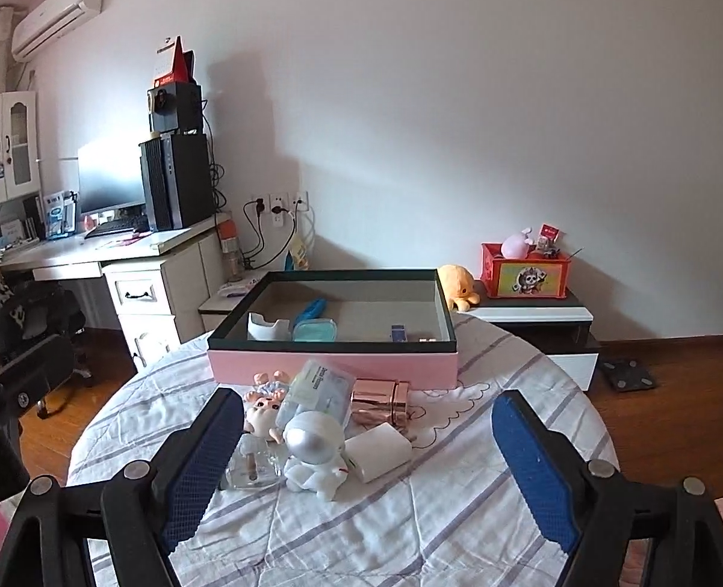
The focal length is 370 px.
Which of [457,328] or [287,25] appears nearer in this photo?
[457,328]

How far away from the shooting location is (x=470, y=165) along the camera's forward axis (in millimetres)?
1376

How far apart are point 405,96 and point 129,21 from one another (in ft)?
5.008

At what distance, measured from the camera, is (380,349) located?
1.234ft

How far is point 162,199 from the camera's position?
4.011 ft

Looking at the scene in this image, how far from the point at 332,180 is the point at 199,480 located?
1.479 metres

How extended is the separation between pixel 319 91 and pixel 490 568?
1.548 meters

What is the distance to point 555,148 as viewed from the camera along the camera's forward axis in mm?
1298

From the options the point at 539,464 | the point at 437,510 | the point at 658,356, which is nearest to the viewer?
the point at 539,464

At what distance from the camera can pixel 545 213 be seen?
1.398m

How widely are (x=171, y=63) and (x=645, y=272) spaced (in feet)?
7.438

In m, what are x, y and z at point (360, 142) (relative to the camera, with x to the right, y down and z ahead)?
(-0.006, -0.603, 1.398)

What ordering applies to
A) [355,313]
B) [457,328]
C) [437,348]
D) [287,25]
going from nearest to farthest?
[437,348] → [457,328] → [355,313] → [287,25]

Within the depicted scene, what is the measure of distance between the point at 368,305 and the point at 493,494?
0.379 meters

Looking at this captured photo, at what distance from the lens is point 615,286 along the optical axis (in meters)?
1.455

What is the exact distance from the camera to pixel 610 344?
154.7 centimetres

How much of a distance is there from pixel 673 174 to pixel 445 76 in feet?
3.873

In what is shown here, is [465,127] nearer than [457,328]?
No

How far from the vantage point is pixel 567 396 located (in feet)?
1.128

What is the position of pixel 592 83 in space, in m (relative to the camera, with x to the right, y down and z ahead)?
(0.982, -0.902, 1.168)

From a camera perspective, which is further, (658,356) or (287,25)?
(658,356)

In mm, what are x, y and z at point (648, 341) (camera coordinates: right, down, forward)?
(1513, 252, 1522)

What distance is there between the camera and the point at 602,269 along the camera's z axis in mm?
1440
